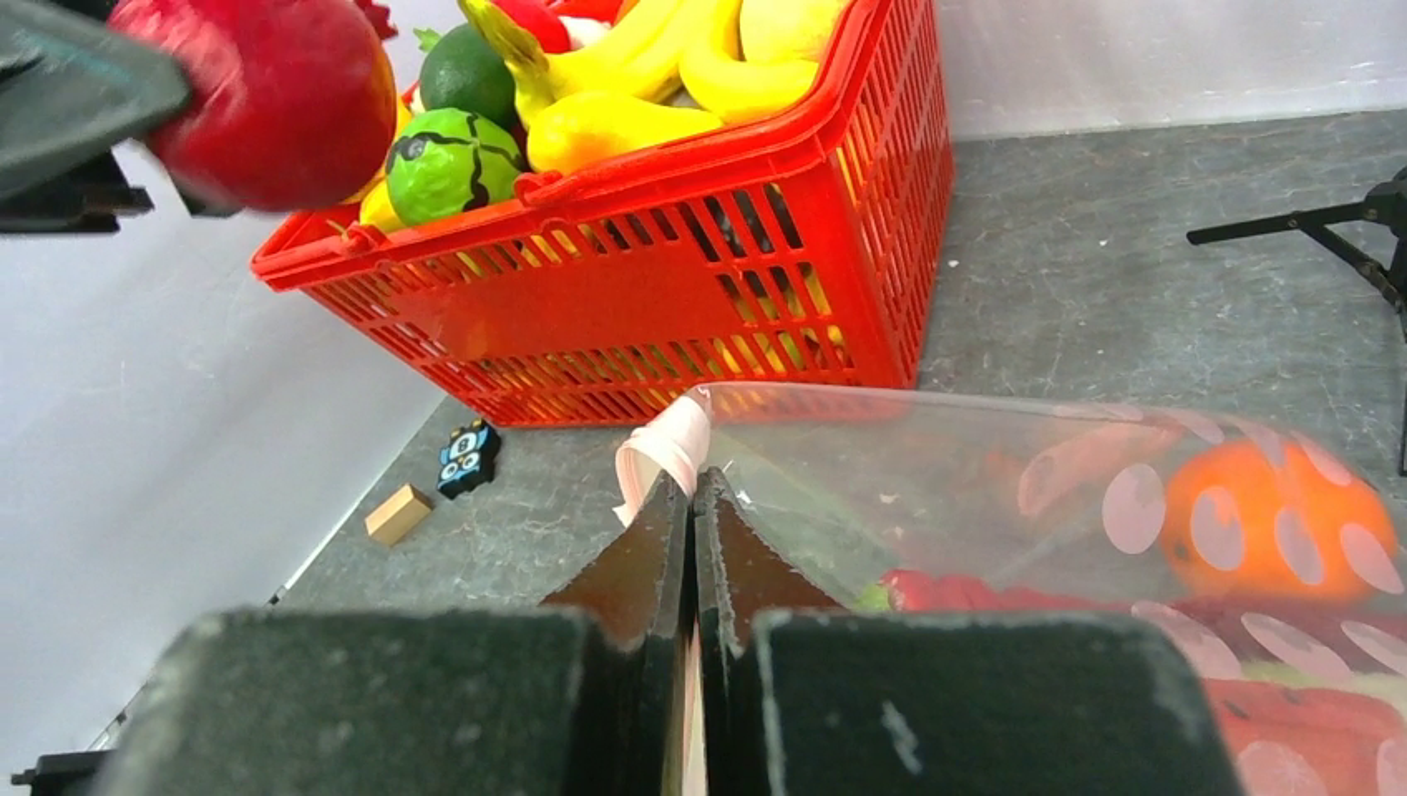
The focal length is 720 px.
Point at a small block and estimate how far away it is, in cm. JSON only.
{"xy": [397, 514], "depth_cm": 62.0}
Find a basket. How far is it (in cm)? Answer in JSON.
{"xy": [720, 257], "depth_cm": 36.1}
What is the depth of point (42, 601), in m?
0.596
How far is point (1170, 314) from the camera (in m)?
0.423
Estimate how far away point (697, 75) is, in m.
0.415
